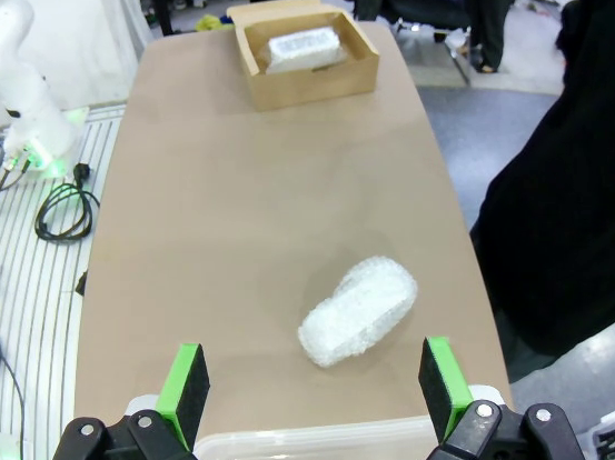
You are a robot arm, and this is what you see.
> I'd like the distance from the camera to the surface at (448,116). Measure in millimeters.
2030 millimeters.
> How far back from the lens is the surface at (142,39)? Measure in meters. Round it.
2.06 meters.
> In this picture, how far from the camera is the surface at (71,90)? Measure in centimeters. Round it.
184 centimeters.
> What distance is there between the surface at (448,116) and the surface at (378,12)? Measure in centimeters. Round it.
75 centimeters.
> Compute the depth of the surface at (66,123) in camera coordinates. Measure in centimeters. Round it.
83 centimeters.
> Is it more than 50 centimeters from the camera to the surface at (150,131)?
Yes.
